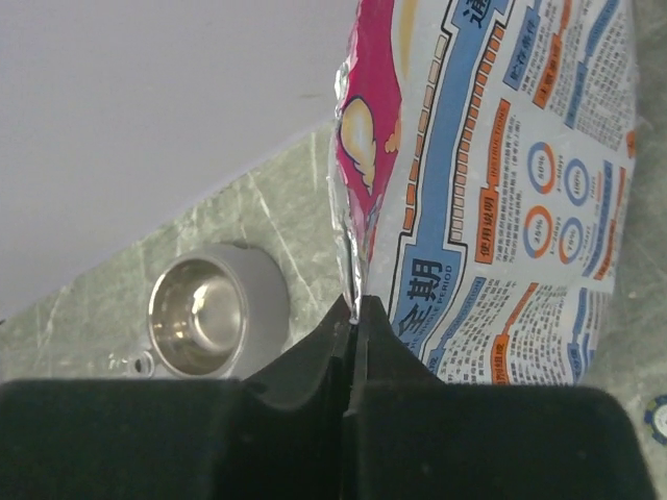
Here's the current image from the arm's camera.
<question>What depth would a depth sensor at the camera report for the spot at (24, 277), in millimetres? Leave out the unit.</question>
<answer>635</answer>
<question>What depth would a depth sensor at the camera report for the spot at (568, 134), in millimetres? Leave out the unit.</question>
<answer>228</answer>
<question>What depth would a depth sensor at the camera report for the spot at (661, 117), in millimetres? Leave out the unit.</question>
<answer>334</answer>
<question>What depth would a depth sensor at the camera report for the spot at (350, 369), in millimetres? Leave out the unit.</question>
<answer>88</answer>
<question>What depth would a depth sensor at the camera report for the spot at (596, 436), in millimetres? Leave out the unit.</question>
<answer>29</answer>
<question>What depth would a depth sensor at the camera report for the spot at (288, 196), in millimetres? Leave out the unit.</question>
<answer>503</answer>
